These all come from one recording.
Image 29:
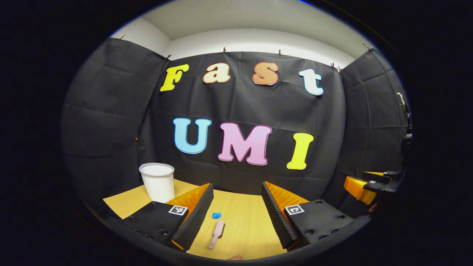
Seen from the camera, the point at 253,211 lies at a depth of 0.588 meters.
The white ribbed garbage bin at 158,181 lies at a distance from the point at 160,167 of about 0.155 meters.
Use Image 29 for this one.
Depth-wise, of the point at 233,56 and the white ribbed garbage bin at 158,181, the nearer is the white ribbed garbage bin at 158,181.
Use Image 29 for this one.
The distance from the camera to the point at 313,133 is 0.726 meters.
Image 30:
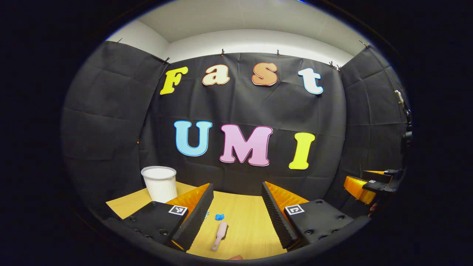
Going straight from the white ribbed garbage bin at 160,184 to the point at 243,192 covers 0.627 meters.
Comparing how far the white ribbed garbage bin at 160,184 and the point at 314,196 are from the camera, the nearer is the white ribbed garbage bin at 160,184.
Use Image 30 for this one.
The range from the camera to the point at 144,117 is 0.947 meters.
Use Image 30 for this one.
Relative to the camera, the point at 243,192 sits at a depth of 0.851 meters.
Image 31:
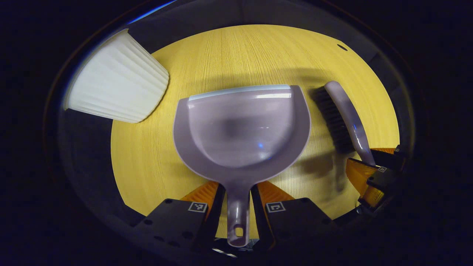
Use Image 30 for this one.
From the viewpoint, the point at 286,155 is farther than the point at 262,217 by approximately 0.254 meters.
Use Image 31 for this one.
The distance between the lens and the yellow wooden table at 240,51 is 0.173 meters.
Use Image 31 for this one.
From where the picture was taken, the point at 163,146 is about 0.174 meters away.
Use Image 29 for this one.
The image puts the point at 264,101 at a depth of 0.811 meters.
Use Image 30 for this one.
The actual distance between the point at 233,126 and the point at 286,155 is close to 0.450 meters.
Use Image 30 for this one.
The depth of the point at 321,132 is 0.695 meters.
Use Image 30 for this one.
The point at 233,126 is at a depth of 0.854 meters.
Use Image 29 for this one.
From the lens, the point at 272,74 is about 0.800 meters away.
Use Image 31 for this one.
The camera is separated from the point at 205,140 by 0.152 meters.
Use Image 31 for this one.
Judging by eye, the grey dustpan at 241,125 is 0.148 meters from the camera.
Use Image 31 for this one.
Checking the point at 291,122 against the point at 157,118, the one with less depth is the point at 291,122.
